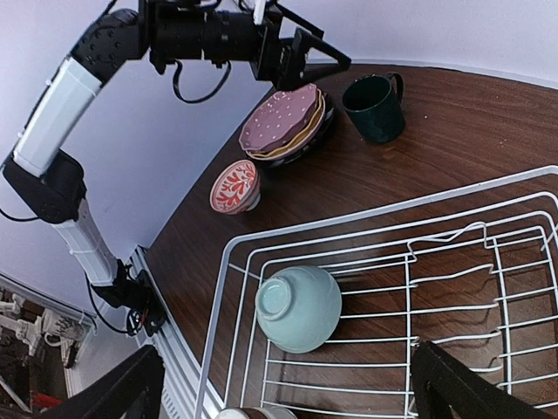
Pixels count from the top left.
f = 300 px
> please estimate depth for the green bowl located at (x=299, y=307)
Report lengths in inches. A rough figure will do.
Approx. 13 in
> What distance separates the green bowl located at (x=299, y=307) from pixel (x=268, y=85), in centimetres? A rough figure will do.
Approx. 73 cm
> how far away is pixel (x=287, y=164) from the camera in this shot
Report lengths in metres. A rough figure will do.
Approx. 0.58 m
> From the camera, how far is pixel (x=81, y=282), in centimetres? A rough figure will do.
Approx. 69 cm
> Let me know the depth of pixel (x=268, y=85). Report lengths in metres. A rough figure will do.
Approx. 0.86 m
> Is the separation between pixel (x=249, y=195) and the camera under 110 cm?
Yep
